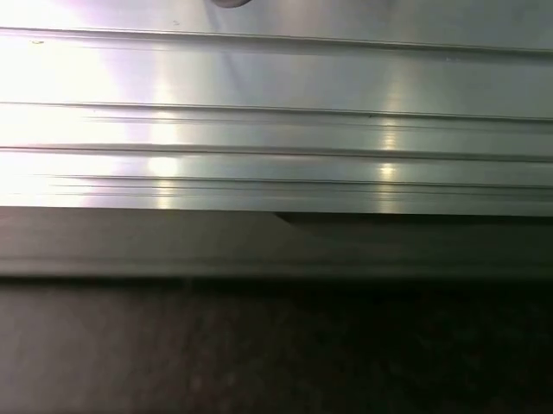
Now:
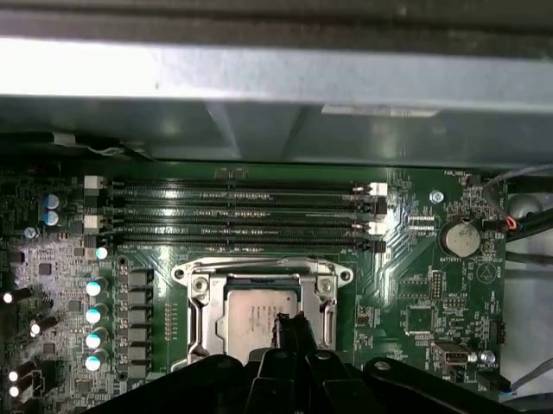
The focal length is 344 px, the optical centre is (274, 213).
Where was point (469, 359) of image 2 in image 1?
out of view
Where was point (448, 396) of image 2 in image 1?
on the gripper
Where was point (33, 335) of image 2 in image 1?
out of view
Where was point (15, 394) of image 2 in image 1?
out of view
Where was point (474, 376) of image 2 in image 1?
out of view
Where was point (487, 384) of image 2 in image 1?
out of view
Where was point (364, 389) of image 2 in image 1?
on the gripper
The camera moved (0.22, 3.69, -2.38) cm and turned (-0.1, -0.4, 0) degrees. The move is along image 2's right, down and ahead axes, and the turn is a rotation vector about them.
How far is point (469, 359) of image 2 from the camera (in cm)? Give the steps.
Same point in image 1: out of view, so can't triangulate
Estimated depth: about 18.8 cm
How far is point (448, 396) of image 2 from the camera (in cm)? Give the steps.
Same point in image 1: it moves with the camera, so can't triangulate
Estimated depth: about 8.7 cm
